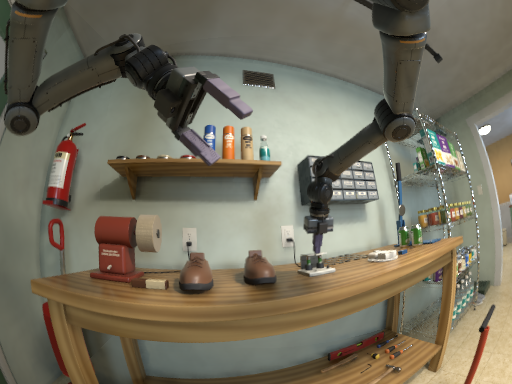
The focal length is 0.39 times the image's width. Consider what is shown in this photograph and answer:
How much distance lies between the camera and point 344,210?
3.897 feet

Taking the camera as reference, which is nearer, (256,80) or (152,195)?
(152,195)

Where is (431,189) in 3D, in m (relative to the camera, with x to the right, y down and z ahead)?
(1.869, -0.027, 1.537)

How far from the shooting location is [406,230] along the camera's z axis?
86.6cm

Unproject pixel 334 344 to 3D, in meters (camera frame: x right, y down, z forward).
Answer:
(0.507, 0.984, 0.949)

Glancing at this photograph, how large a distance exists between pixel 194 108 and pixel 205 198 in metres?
0.748

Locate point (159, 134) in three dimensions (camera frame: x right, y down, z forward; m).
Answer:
(-0.563, -0.336, 1.035)

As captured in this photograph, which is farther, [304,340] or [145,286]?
[304,340]

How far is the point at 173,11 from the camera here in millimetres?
826

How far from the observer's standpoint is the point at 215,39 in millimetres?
1124

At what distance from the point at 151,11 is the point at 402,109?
4.839 ft

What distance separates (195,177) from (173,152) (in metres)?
0.198

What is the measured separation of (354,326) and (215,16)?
225.7 centimetres

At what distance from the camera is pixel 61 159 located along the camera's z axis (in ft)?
2.307

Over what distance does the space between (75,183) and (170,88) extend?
3.668 ft

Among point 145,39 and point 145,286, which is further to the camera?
point 145,39

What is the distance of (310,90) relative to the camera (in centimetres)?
139.5

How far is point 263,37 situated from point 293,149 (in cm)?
87.4

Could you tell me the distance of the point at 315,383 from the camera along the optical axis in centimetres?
63.8

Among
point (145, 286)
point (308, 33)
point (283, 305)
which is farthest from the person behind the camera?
point (308, 33)

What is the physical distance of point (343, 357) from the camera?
82.5 centimetres

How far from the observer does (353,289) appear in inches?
17.36

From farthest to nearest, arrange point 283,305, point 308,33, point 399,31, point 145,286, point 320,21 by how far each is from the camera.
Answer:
point 308,33, point 320,21, point 145,286, point 283,305, point 399,31
